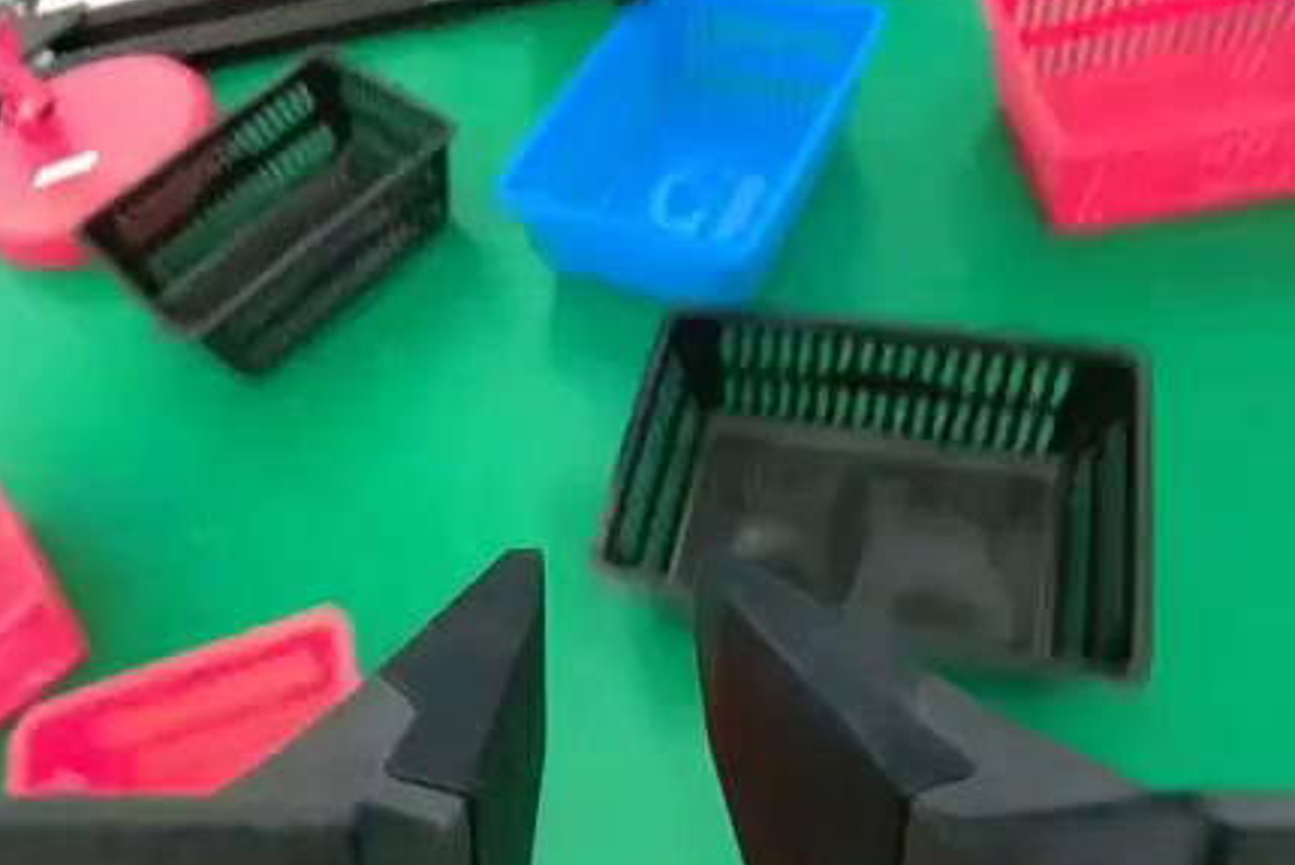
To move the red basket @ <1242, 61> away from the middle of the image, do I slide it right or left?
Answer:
right
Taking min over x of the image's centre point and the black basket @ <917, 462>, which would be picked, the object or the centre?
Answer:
the centre
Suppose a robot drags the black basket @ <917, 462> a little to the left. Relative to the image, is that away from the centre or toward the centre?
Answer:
toward the centre
